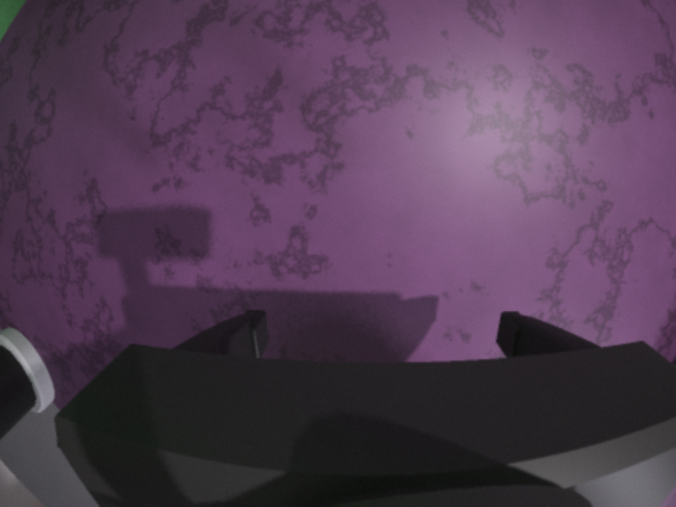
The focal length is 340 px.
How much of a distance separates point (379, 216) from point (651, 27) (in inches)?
9.54

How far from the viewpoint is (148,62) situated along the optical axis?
0.535 feet

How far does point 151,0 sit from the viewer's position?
0.498 feet

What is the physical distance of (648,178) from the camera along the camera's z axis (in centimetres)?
15.7

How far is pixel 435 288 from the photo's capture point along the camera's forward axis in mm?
187

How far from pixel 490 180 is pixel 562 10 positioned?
4.81 inches

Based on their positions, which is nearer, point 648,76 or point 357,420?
point 357,420

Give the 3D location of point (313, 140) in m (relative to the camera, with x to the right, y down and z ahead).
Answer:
(-0.013, -0.058, 0.171)

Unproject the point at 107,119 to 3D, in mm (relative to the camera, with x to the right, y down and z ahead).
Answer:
(-148, -84, 173)

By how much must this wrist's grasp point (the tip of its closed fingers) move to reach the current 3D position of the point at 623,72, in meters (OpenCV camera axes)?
(0.158, -0.147, 0.005)

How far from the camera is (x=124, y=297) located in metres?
0.20

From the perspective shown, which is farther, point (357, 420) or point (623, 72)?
point (623, 72)

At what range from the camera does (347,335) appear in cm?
19.8

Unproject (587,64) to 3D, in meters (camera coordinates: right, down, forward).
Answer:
(0.147, -0.115, 0.144)

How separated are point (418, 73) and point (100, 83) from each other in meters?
0.20

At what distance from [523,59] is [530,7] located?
0.04 m

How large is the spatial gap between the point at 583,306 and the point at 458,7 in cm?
20.0

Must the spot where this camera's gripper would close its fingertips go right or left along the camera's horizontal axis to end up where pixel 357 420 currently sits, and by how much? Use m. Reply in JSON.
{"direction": "left", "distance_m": 0.016}

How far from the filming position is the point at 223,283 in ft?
0.64

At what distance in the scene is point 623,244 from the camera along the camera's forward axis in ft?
0.56

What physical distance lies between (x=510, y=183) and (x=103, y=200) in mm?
249

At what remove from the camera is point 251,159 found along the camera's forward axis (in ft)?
0.57

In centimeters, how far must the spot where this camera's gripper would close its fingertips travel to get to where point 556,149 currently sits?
14.0
